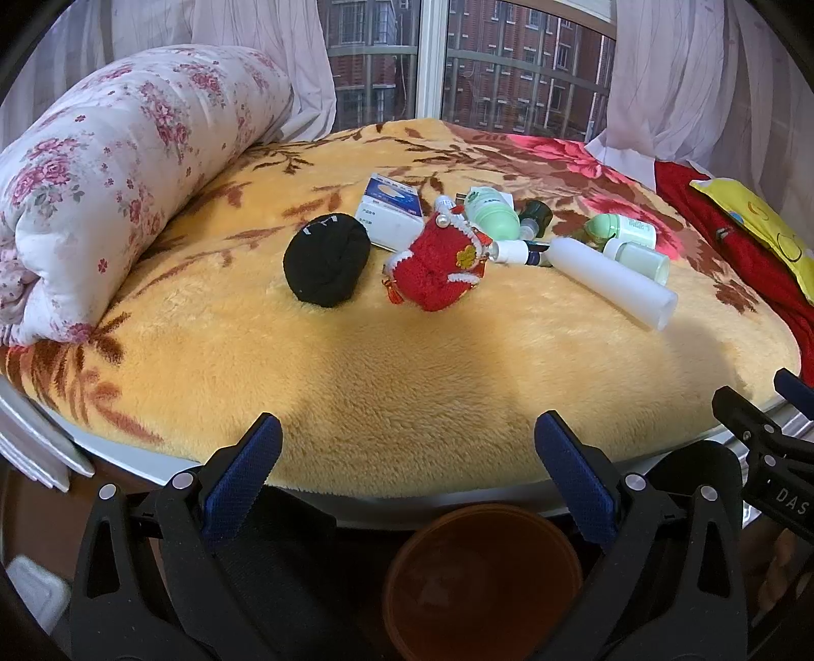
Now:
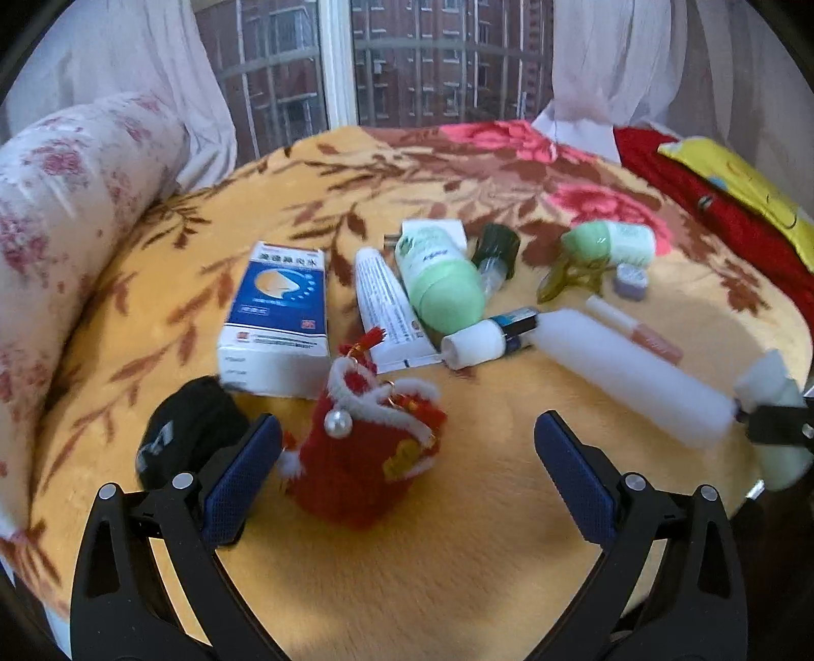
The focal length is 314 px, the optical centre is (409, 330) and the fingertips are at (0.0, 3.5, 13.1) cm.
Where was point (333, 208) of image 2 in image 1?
[419, 172]
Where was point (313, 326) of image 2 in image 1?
[414, 213]
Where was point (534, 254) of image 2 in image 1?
[562, 230]
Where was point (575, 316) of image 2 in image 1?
[574, 241]
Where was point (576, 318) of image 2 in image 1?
[575, 242]
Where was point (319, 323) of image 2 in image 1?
[418, 213]
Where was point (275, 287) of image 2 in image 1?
[390, 192]
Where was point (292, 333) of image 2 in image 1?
[404, 211]
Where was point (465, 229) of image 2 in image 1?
[514, 202]
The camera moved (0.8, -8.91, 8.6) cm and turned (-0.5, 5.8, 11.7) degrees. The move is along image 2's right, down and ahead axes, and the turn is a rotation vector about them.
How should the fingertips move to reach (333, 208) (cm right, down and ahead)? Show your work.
Same point in image 1: (419, 172)
Lens distortion: too large to triangulate
Depth: about 31.1 cm
Right of the camera: about -8.1 cm
Down from the camera: about -13.0 cm
From the fingertips = (right, down, depth) - fingertips = (-8.1, -13.0, 31.1) - (0.0, 3.5, 13.1) = (-8.1, -16.5, 18.0) cm
Would closing now pinch that exact spot? no
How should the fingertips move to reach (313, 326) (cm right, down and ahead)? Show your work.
Same point in image 1: (414, 213)
Lens distortion: too large to triangulate
Depth: about 14.8 cm
Right of the camera: about -4.7 cm
Down from the camera: about -0.2 cm
From the fingertips = (right, down, depth) - fingertips = (-4.7, -0.2, 14.8) - (0.0, 3.5, 13.1) = (-4.7, -3.7, 1.7) cm
Would closing now pinch that exact spot? no
